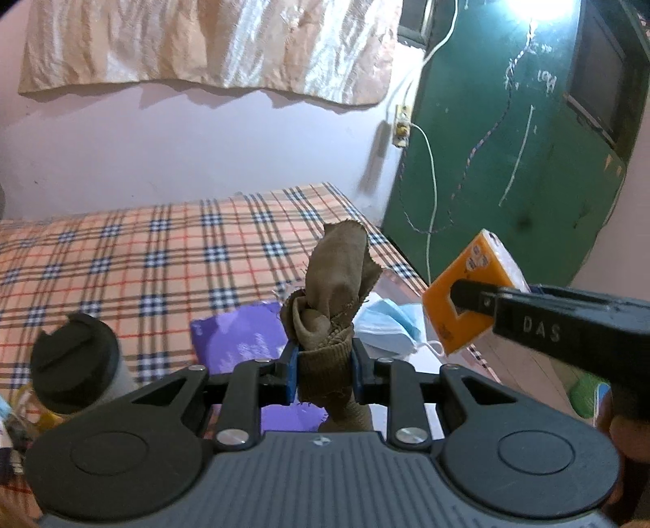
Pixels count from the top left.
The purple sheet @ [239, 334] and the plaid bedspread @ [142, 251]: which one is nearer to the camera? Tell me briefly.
The purple sheet is nearer the lens.
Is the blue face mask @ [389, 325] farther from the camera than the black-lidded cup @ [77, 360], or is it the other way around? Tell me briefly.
The farther one is the blue face mask.
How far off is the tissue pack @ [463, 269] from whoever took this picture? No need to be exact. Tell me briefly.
The tissue pack @ [463, 269] sits about 18 centimetres away.
